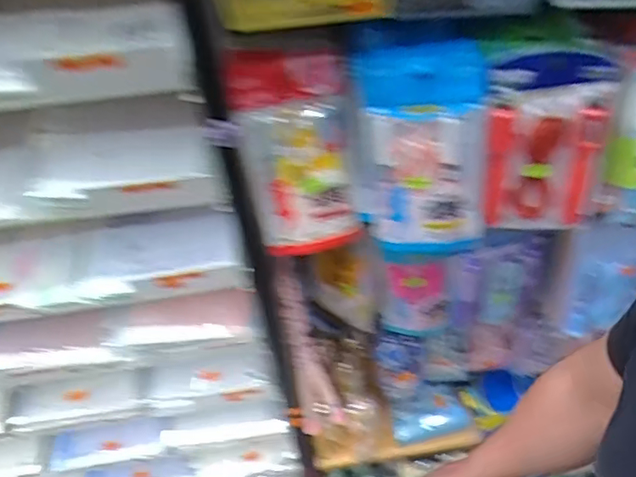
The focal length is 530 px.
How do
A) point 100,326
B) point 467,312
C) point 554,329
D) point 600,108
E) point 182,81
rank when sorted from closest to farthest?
point 182,81, point 600,108, point 100,326, point 467,312, point 554,329

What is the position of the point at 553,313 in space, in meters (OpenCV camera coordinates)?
(0.452, 0.145, 0.980)

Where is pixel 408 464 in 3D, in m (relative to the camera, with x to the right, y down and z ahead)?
(0.203, 0.505, 1.160)

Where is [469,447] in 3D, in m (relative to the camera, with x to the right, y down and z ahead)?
(0.334, 0.463, 1.140)

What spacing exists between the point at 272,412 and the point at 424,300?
363 millimetres

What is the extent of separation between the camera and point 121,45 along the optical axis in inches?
23.83

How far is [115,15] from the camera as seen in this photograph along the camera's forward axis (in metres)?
0.62

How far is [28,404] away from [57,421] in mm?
55

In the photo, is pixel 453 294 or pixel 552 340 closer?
pixel 453 294

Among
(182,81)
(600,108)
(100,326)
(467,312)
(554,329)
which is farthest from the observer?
(554,329)

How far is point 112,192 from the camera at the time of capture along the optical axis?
618mm

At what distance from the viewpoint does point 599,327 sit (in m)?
0.86

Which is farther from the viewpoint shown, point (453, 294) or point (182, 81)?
point (453, 294)

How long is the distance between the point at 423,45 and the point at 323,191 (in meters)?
0.23

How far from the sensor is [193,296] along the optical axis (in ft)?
2.58

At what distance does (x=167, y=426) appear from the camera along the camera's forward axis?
1014 mm

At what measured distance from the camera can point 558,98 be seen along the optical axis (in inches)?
26.20

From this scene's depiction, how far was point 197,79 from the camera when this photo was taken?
0.58m

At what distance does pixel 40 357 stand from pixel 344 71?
1.966 feet

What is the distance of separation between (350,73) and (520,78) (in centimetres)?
22.5

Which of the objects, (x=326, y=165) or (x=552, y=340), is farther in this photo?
(x=552, y=340)

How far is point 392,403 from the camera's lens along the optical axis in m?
1.15

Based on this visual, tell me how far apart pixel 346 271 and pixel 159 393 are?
0.39 meters
